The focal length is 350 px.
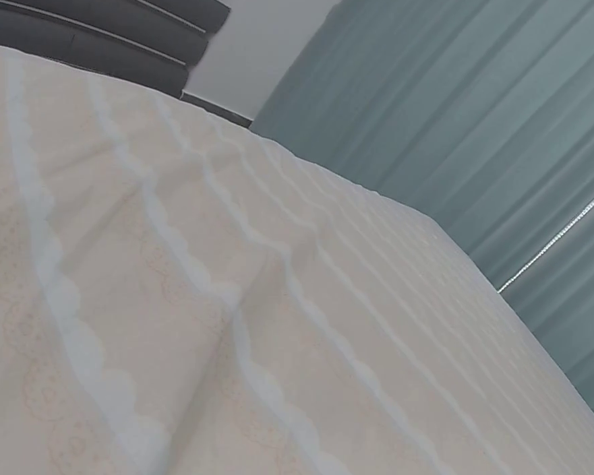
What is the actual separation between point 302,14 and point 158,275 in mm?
2030

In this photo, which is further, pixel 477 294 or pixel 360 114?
pixel 360 114

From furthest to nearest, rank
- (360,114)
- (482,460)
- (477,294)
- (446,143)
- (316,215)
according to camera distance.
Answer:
1. (360,114)
2. (446,143)
3. (477,294)
4. (316,215)
5. (482,460)

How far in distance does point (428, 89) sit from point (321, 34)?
798 millimetres

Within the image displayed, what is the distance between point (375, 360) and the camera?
0.770ft

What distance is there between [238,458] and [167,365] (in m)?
0.05

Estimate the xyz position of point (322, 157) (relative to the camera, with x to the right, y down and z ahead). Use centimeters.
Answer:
(12.3, -40.8, 182.0)

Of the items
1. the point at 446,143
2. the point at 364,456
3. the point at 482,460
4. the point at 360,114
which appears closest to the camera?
the point at 364,456

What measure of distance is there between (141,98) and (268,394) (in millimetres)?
343

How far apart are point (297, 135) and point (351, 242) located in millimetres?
1663

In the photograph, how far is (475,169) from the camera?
131.3cm

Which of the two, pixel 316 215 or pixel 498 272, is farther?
pixel 498 272

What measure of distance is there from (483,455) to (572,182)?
1.27 metres

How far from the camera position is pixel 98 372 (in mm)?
117

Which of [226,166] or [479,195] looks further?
[479,195]

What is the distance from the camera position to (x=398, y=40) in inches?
63.74

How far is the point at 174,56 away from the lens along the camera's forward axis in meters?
1.65

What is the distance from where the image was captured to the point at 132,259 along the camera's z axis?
7.08 inches

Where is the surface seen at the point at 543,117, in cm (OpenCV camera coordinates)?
(92.1, -52.1, 116.0)

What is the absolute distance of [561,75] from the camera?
112.3cm

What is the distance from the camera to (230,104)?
204.9 centimetres

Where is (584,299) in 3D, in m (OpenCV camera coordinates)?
(1.019, 0.173, 0.979)

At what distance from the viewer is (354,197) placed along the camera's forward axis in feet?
2.04
